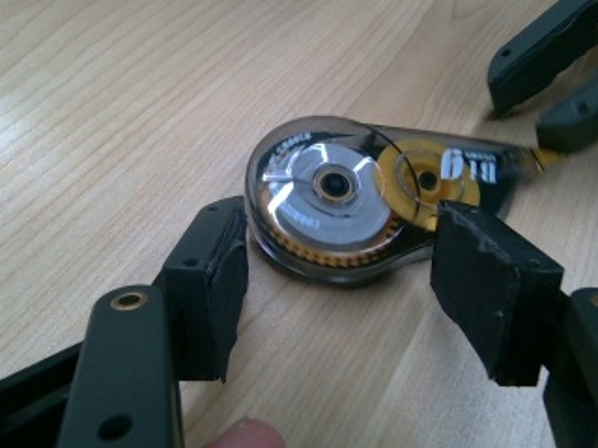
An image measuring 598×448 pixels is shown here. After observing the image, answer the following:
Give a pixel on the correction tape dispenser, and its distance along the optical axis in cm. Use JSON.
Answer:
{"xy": [344, 200], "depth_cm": 9.9}

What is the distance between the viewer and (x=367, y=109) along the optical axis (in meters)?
0.144

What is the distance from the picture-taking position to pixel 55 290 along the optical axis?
0.332ft

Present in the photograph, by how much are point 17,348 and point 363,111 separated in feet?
0.402

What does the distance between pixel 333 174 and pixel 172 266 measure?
0.047m

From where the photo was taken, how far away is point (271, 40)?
0.515 feet

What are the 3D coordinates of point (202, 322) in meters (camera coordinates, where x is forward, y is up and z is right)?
(0.069, -0.017, -0.016)

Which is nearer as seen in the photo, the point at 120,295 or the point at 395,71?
the point at 120,295

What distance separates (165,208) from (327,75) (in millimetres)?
78

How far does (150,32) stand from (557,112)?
143 millimetres

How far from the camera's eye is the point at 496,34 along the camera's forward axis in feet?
0.578

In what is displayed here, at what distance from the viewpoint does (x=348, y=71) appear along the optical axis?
15.3cm

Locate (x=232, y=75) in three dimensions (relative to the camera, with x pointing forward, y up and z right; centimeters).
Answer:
(14.5, 5.3, -2.4)

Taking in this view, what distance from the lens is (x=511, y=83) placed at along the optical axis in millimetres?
136

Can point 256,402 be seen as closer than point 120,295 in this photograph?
No

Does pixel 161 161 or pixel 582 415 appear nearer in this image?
pixel 582 415

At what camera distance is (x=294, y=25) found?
0.163 meters

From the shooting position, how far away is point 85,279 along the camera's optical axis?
0.103m
